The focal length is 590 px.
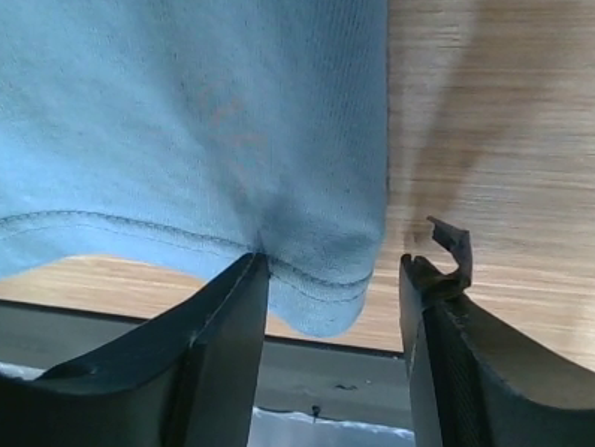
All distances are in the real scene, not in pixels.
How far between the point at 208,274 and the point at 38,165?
0.058 meters

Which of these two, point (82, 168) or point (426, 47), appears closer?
point (426, 47)

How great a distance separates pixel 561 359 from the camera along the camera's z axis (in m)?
0.080

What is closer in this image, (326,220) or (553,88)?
(553,88)

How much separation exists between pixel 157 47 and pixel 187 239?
0.067 meters

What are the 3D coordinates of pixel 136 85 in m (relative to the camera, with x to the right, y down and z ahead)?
(-0.030, -0.026, 0.112)

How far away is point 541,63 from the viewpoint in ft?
0.291

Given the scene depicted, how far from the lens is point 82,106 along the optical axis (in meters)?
0.120

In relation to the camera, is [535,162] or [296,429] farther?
[296,429]

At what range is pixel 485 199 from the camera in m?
0.125

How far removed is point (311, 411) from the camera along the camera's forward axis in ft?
1.072

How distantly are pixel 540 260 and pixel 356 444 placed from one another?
29.2 centimetres

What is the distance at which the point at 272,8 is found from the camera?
0.286ft

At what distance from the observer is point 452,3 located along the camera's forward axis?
8.3 centimetres

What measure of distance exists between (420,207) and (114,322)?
0.605ft

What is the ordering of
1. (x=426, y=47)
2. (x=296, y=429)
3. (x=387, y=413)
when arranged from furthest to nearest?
(x=296, y=429) → (x=387, y=413) → (x=426, y=47)

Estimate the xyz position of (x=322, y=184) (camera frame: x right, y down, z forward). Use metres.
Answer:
(0.005, -0.008, 0.123)

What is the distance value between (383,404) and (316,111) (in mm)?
212

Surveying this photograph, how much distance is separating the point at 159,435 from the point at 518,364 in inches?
1.80

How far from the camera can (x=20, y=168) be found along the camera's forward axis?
5.58 inches

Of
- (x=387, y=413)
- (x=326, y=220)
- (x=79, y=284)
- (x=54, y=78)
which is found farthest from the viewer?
(x=387, y=413)

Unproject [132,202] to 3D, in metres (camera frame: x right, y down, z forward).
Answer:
(-0.041, -0.005, 0.150)

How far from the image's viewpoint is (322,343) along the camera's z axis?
0.240 meters
